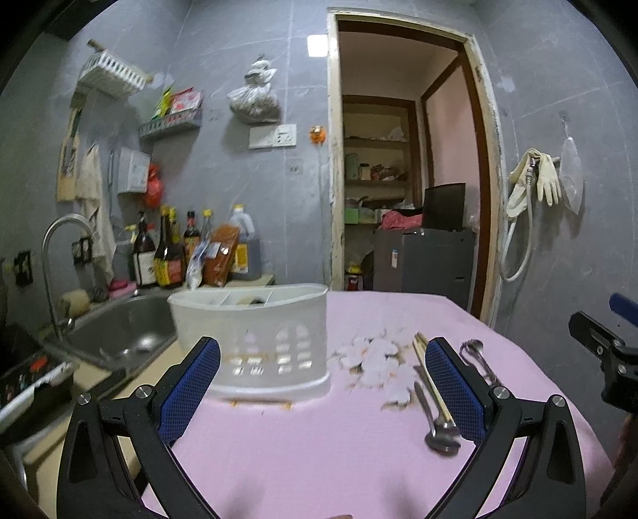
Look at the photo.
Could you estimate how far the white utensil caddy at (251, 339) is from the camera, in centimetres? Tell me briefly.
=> Looks like 24.1 cm.
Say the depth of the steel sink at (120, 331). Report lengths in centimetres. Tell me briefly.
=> Roughly 51.4 cm.
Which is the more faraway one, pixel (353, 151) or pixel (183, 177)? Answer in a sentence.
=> Pixel (353, 151) is the more distant one.
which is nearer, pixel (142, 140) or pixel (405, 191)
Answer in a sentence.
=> Pixel (142, 140) is nearer the lens.
